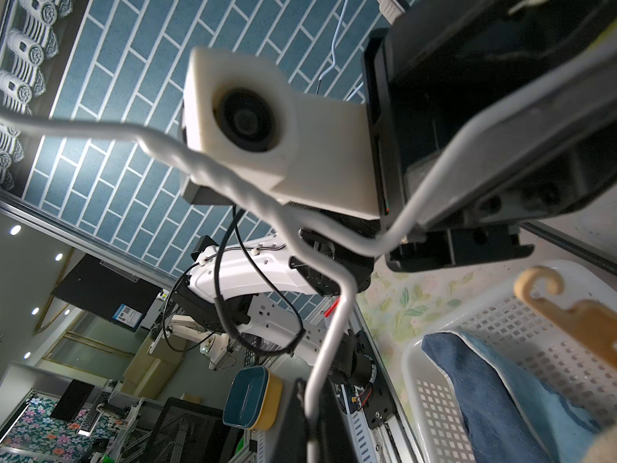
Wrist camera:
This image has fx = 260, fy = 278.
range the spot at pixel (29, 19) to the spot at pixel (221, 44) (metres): 0.330
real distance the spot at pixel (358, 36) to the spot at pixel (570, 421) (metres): 0.699
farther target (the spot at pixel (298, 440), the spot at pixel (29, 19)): spot at pixel (29, 19)
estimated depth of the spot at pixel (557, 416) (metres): 0.290
